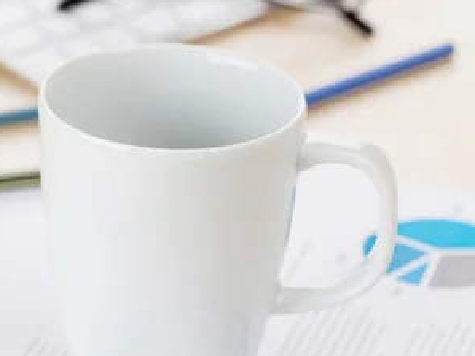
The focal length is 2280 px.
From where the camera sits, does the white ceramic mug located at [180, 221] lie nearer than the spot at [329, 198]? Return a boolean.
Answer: True
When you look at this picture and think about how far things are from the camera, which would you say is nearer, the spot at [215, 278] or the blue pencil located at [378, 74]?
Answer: The spot at [215, 278]
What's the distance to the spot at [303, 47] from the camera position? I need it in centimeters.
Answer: 94.6 centimeters
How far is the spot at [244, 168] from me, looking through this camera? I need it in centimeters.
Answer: 68.9 centimeters
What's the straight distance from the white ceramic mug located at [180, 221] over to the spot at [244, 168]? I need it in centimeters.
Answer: 2.5 centimeters
